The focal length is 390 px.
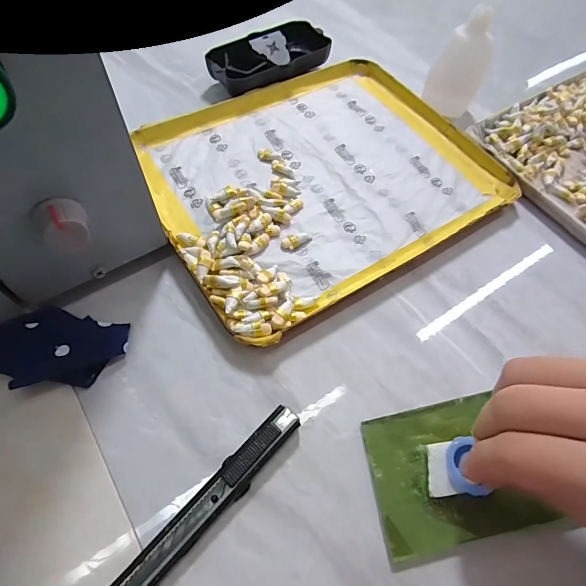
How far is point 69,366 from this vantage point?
0.718 feet

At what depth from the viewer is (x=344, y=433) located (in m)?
0.214

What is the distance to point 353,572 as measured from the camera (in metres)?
0.183

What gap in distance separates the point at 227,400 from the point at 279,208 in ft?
0.445

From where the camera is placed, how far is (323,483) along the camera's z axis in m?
0.202

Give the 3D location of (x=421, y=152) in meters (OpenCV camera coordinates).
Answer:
(0.104, -0.114, 0.316)

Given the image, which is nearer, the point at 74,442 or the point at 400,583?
the point at 400,583

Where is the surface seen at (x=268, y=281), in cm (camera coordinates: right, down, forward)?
(-1.5, -0.7, 24.4)

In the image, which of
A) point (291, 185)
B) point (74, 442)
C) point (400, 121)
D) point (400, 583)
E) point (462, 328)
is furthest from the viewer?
point (400, 121)

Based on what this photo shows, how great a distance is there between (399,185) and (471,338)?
128 millimetres

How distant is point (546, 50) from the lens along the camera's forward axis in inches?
16.04

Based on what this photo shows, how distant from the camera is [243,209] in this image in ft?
0.886

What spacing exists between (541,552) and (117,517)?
0.677 ft

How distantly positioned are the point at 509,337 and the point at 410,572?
0.478ft

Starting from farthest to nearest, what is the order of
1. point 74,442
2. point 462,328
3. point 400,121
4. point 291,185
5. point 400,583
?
point 400,121
point 291,185
point 462,328
point 74,442
point 400,583

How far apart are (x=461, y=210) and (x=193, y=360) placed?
0.220 meters

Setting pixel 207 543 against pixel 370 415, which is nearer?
pixel 207 543

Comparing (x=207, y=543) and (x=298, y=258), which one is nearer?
(x=207, y=543)

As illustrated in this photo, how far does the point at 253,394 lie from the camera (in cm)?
22.2

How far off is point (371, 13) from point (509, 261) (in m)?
0.338

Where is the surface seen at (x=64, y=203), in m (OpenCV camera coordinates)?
(-0.108, -0.042, 0.184)

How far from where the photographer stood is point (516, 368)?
168 millimetres

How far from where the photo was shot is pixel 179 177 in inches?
11.53
